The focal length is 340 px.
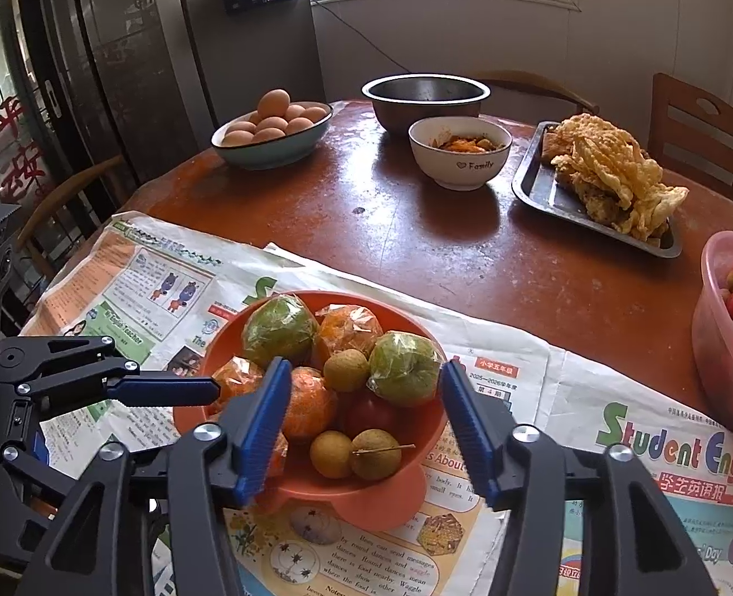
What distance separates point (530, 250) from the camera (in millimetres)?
283

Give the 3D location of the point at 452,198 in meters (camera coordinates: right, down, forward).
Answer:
(0.093, -0.106, 0.346)

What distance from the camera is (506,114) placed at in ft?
3.14

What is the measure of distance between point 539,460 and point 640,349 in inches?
8.63

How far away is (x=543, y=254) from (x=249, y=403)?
0.908ft

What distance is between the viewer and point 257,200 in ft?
1.26

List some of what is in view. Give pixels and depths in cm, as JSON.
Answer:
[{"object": "shiny reddish wooden table", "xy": [426, 249], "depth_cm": 29.7}]

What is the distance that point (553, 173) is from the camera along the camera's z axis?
371 millimetres

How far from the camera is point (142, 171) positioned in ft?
3.07

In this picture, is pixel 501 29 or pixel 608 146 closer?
pixel 608 146

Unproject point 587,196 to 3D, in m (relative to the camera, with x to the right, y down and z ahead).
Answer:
(0.242, -0.108, 0.306)

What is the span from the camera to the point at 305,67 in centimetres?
97.2

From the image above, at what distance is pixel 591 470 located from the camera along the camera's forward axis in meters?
0.07

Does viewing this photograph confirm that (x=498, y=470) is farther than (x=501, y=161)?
No

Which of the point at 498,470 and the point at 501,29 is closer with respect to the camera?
the point at 498,470

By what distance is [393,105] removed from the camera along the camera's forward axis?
392mm

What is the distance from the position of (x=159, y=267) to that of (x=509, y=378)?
344 millimetres

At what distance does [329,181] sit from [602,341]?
338 millimetres
